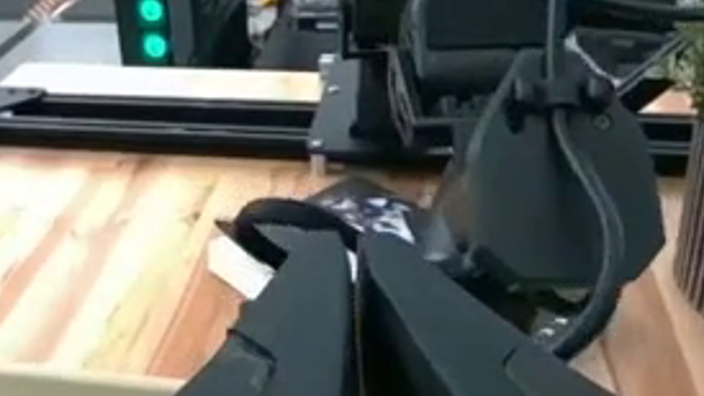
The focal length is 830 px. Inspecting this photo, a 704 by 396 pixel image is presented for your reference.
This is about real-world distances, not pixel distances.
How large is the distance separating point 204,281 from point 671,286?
0.298 metres

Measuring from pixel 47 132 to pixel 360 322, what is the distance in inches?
26.19

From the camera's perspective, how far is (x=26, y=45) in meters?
3.121

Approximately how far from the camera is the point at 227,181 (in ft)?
2.149

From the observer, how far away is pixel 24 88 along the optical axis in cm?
75.9

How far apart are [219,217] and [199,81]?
23.5cm

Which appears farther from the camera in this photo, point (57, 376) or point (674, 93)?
point (674, 93)

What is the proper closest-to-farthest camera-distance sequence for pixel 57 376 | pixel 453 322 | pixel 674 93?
pixel 453 322 < pixel 57 376 < pixel 674 93

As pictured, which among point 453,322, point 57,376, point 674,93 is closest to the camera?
point 453,322

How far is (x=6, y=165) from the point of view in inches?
26.74

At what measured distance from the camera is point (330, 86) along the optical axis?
74.3 centimetres

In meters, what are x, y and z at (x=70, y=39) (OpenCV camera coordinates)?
(-1.108, -0.621, 3.167)

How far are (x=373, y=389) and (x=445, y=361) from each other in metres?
0.021

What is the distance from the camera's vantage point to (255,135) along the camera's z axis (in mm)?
687

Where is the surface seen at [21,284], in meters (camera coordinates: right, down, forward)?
(-0.219, 0.057, 0.542)

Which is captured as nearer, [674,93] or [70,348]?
[70,348]

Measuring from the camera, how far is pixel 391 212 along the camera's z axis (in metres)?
0.583

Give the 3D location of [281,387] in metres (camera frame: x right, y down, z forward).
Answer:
(-0.006, 0.015, 0.067)

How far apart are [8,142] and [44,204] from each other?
111mm

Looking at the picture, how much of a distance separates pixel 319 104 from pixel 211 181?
0.405 ft

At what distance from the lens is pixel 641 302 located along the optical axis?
0.531 metres

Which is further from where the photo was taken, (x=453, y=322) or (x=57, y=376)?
(x=57, y=376)

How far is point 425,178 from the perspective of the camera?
0.639 metres
